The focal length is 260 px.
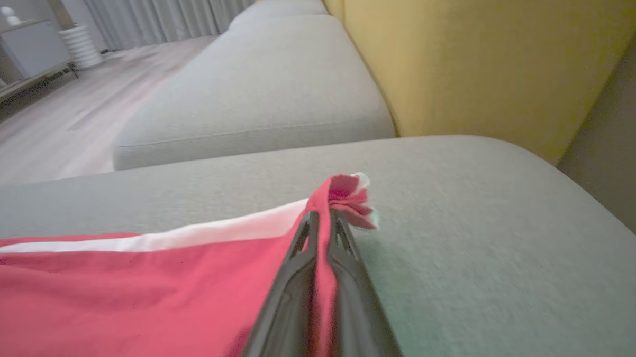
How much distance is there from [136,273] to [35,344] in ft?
0.193

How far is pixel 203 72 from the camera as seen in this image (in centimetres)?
67.4

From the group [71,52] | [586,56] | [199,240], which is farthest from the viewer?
[71,52]

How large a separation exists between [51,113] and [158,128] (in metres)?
1.953

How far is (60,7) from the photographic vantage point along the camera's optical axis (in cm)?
236.2

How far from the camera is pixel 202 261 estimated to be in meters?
0.163

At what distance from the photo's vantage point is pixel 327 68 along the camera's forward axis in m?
0.621

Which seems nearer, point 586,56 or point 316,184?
point 316,184

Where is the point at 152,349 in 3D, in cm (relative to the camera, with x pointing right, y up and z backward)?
(-8.4, -8.7, -12.4)

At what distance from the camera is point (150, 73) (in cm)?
217.0

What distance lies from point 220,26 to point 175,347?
3673mm

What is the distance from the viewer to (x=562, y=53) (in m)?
0.356

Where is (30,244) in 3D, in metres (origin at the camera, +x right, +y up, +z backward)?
(-0.213, -0.049, -0.182)

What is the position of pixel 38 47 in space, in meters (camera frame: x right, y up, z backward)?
(-2.190, 1.034, -2.004)

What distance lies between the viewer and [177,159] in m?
0.482

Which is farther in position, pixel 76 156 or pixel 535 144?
pixel 76 156

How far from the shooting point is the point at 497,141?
337mm

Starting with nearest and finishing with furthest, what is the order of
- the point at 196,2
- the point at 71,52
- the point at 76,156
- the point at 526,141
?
the point at 526,141 < the point at 76,156 < the point at 71,52 < the point at 196,2

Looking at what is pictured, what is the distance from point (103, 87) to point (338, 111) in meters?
2.363

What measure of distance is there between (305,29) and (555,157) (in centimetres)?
85.6

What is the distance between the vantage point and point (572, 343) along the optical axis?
136mm

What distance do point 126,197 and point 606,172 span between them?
28.01 inches

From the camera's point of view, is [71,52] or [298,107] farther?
[71,52]
